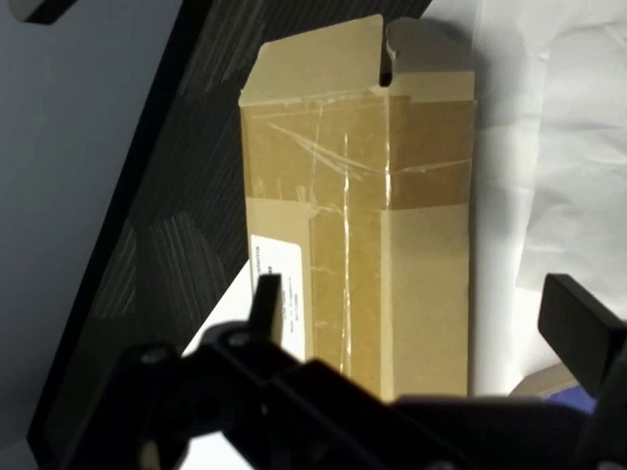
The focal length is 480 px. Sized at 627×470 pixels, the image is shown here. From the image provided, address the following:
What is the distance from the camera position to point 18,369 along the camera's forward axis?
7.129ft

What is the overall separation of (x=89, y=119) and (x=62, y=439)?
77.64 inches

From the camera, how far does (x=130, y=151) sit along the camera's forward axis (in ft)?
5.275

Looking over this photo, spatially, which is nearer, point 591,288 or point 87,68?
point 591,288

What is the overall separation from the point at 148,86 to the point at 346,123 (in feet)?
4.653

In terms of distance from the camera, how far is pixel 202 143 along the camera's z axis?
1472 mm

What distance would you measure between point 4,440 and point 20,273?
142.5cm

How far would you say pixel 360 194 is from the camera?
218 mm

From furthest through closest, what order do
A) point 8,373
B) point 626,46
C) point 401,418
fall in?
point 8,373, point 626,46, point 401,418

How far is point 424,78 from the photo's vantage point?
199 millimetres

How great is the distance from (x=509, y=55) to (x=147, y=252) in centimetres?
169.9

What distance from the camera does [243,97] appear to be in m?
0.282

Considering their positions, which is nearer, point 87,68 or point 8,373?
point 87,68

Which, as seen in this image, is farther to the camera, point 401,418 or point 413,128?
point 413,128

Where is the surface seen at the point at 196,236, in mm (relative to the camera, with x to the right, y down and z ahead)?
(-381, 5, 1572)

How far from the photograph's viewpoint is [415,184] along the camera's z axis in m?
0.205

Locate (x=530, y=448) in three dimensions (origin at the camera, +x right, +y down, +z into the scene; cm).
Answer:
(3.8, 3.8, 8.4)

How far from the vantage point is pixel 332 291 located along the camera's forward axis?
0.798ft

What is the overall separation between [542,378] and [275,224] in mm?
157

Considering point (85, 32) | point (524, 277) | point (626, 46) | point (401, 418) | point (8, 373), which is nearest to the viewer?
point (401, 418)

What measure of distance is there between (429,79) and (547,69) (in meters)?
0.056

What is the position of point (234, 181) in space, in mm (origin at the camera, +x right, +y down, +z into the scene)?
(-232, -157, 1417)

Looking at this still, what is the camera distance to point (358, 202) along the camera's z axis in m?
0.220
